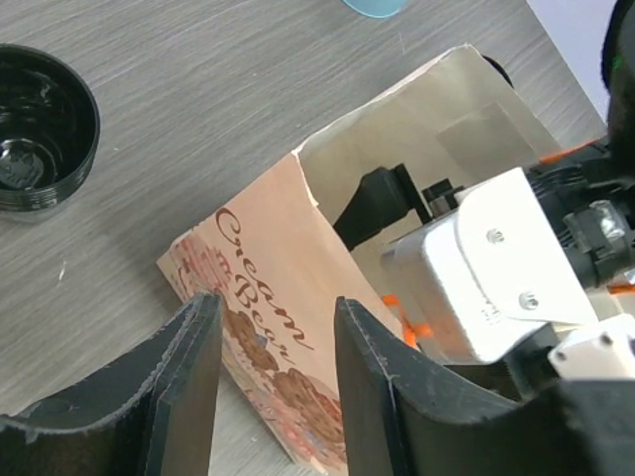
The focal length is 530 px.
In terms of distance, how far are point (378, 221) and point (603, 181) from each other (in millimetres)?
87

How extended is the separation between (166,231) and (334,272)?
264 millimetres

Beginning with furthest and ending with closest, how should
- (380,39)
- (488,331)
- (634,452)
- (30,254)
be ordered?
(380,39)
(30,254)
(488,331)
(634,452)

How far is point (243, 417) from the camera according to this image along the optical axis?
1.426 feet

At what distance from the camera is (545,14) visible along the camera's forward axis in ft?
2.391

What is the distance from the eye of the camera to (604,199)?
0.210m

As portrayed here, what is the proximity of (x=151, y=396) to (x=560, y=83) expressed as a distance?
0.762m

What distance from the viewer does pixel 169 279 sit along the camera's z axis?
1.357 feet

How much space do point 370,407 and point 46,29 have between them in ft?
1.504

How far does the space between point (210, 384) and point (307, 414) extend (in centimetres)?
21.5

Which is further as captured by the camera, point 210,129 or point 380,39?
point 380,39

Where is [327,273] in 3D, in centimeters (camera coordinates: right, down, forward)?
(0.4, 1.4, 21.3)

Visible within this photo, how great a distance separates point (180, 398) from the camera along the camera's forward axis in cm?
8.6

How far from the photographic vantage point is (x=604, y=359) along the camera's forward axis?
0.548 feet

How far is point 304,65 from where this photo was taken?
0.536 m

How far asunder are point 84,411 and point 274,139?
0.452 m

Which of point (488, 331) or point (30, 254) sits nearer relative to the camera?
point (488, 331)

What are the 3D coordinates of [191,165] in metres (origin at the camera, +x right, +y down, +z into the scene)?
(-0.111, -0.063, 0.460)

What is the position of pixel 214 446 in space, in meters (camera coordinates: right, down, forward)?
(-0.083, 0.167, 0.419)

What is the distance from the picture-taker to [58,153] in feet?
1.197

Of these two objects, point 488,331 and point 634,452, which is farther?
point 488,331

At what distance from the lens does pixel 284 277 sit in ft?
0.793

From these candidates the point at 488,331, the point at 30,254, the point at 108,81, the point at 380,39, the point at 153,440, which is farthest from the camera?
the point at 380,39
